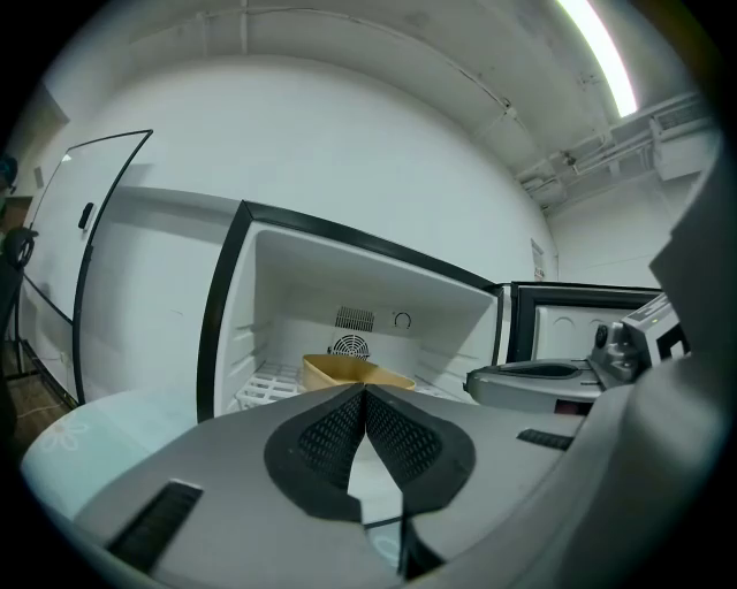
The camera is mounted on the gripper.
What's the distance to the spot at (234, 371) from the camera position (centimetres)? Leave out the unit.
15.6

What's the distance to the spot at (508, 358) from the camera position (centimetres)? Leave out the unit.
21.6

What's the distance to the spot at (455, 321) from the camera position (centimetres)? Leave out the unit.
33.1

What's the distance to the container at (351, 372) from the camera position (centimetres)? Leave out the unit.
29.2

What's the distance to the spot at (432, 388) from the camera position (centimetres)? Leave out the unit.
33.5

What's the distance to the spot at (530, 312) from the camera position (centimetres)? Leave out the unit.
20.7

